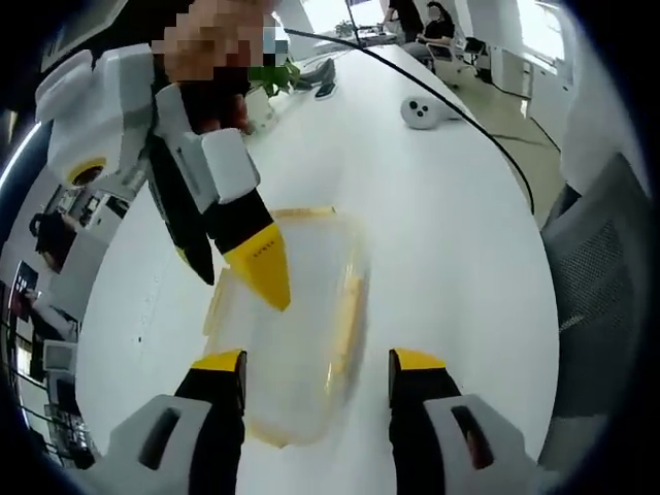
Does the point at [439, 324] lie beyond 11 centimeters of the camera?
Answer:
Yes
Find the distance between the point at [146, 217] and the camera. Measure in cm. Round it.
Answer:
49 centimeters
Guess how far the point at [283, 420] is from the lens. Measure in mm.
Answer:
159 millimeters
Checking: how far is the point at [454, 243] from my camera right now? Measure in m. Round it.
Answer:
0.20 meters
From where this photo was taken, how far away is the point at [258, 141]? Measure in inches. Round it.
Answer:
18 inches
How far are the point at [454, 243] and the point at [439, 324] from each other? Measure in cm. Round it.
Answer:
9 centimeters
